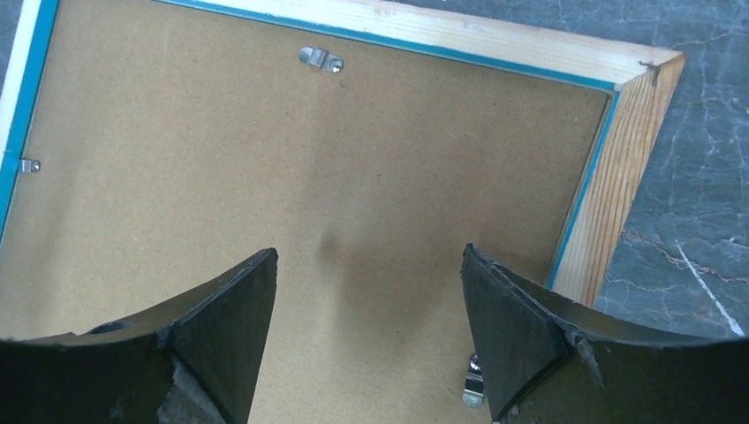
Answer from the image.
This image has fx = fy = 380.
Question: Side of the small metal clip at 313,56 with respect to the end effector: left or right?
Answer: Hmm, left.

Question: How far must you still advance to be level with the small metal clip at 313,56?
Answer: It's 3.6 inches.

